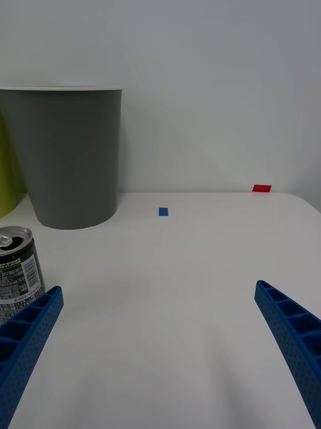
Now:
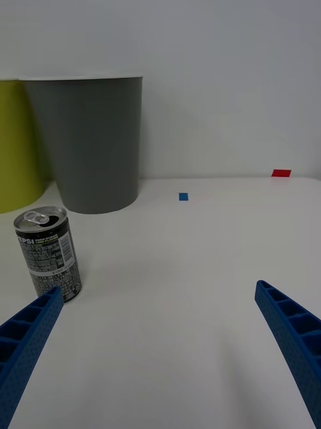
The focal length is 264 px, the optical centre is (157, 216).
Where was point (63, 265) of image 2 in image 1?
[27, 291]
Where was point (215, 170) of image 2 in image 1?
[196, 184]
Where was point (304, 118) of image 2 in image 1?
[284, 135]
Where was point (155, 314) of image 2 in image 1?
[128, 344]
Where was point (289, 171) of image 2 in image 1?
[269, 187]
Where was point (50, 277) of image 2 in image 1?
[12, 305]
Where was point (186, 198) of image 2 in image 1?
[166, 213]
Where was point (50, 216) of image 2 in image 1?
[13, 238]
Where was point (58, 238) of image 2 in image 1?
[21, 263]
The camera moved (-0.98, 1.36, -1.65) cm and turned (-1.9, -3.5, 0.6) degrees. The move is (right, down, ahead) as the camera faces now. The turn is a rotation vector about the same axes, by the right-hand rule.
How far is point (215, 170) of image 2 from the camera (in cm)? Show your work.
In image 1: (196, 184)
Lens distortion: small
Corrected for the turn = (196, 184) rotated by (1.9, 3.5, -0.6) degrees = (212, 174)
Shift in y = 174 − 170 = 4 px, too small to triangulate
Depth by eye ≈ 63.9 cm
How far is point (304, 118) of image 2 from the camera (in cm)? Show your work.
In image 1: (284, 135)
Lens distortion: small
Corrected for the turn = (284, 135) rotated by (1.9, 3.5, -0.6) degrees = (305, 121)
Shift in y = 121 − 118 = 3 px, too small to triangulate
Depth by eye ≈ 57.3 cm
